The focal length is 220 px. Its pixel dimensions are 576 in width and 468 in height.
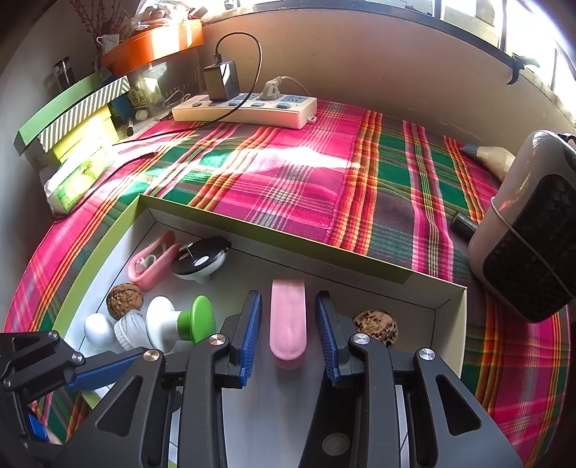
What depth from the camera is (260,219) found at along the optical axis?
172 millimetres

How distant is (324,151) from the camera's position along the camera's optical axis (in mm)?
230

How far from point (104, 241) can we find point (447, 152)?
0.415 metres

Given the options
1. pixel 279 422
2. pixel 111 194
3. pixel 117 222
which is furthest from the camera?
pixel 111 194

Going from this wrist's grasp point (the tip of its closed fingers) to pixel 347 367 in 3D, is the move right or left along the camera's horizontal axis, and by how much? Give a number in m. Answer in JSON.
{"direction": "right", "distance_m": 0.021}

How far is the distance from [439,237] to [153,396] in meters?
0.205

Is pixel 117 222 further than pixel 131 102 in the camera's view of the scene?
No

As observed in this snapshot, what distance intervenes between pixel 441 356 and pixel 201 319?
0.436 feet

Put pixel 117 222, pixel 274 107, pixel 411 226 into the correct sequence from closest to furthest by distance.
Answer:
1. pixel 117 222
2. pixel 411 226
3. pixel 274 107

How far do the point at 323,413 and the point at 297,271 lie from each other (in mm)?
89

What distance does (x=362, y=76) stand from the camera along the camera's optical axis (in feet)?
1.033

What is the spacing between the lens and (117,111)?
0.356 meters

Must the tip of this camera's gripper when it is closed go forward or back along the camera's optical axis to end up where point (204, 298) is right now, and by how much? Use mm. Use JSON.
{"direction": "back", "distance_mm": 20}

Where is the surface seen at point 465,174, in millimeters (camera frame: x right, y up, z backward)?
(238, 89, -212)

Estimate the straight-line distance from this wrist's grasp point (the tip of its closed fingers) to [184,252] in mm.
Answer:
74

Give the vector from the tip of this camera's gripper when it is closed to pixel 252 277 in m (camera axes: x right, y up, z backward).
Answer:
(-0.023, 0.013, -0.013)

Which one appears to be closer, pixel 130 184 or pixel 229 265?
pixel 229 265

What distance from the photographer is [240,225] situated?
0.128 metres

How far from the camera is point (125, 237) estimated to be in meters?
0.146

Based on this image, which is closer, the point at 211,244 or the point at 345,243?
the point at 211,244

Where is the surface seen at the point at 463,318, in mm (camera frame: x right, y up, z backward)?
(93, -40, -83)

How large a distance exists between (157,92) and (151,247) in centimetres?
43.9

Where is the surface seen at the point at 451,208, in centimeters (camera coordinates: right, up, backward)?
(16.7, 3.4, -17.7)

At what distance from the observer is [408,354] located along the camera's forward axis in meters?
0.070

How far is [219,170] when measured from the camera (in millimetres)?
215

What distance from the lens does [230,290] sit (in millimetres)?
137

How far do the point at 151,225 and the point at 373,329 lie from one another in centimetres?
18.7
